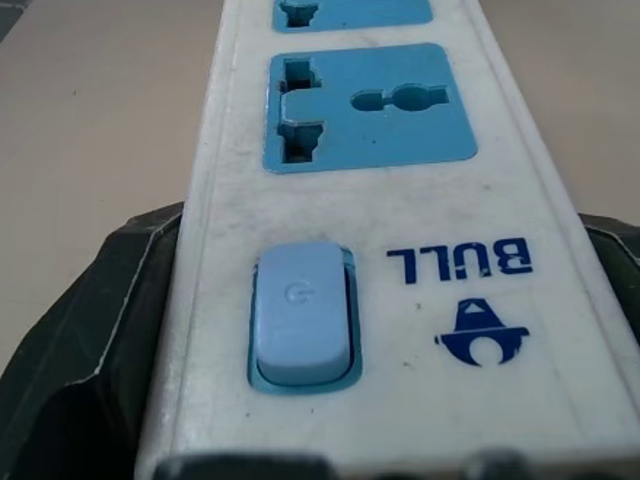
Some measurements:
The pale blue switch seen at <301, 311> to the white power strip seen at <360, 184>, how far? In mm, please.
22 mm

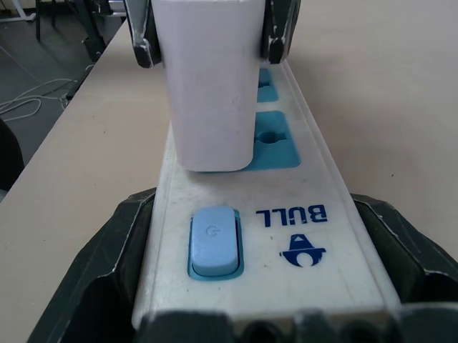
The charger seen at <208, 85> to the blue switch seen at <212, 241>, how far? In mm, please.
38 mm

